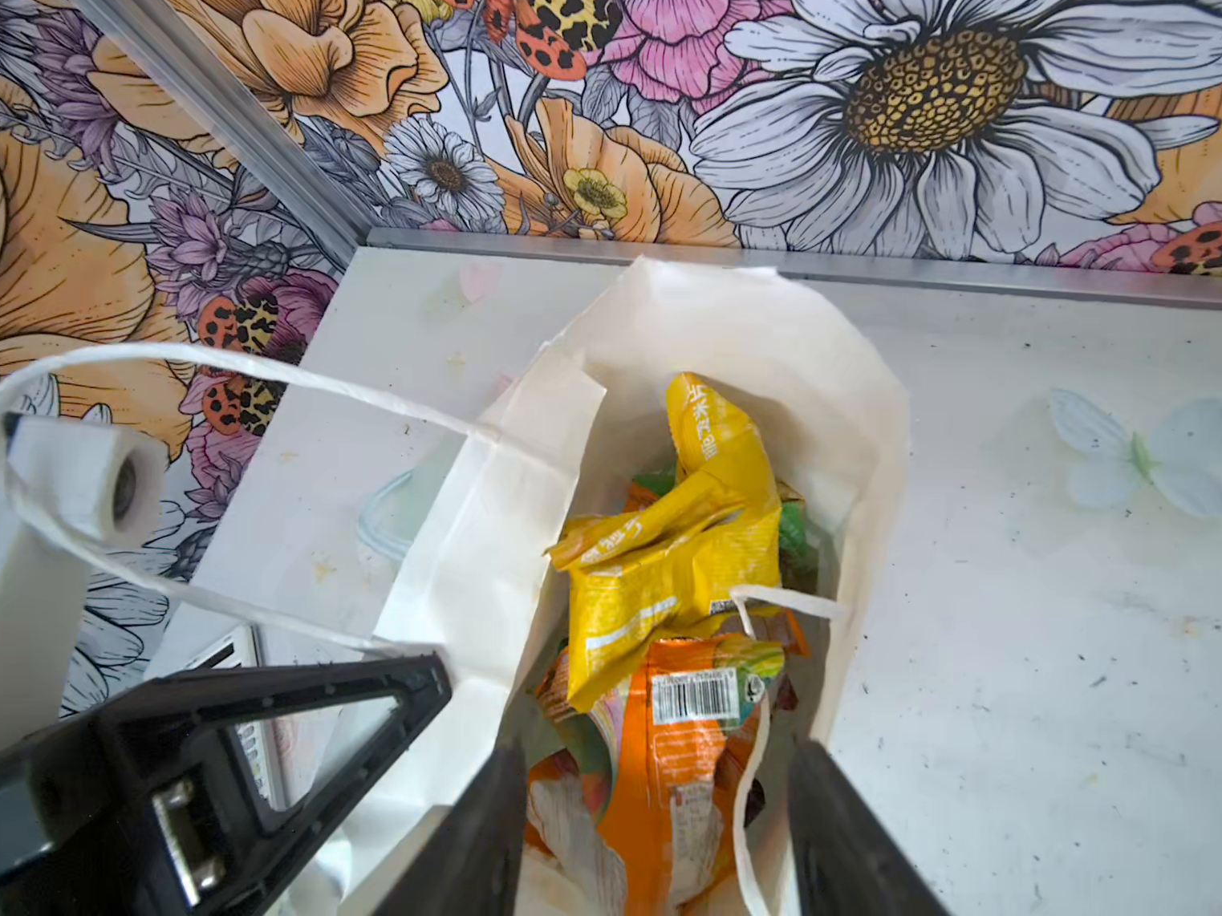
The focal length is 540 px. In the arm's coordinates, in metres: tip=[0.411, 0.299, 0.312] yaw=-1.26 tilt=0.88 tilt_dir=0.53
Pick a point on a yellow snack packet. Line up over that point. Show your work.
Yellow snack packet: at (651, 563)
Going straight down, the gripper lands at: (763, 717)
Error right in the picture ≈ -0.022 m
Error up in the picture ≈ 0.053 m
Picture right, in the arm's axes = (cos(yaw), sin(yaw)) = (cos(-1.26), sin(-1.26)) = (0.306, -0.952)
Picture up, in the arm's axes = (-sin(yaw), cos(yaw)) = (0.952, 0.306)
Move = error right × picture right + error up × picture up = -0.022 × (0.306, -0.952) + 0.053 × (0.952, 0.306) = (0.044, 0.037) m
Goal = tip + move = (0.411, 0.299) + (0.044, 0.037) = (0.455, 0.336) m
Distance to move = √(0.044² + 0.037²) = 0.057 m
Already lined up (within 0.02 m)? 0.057 ≥ 0.02, so no
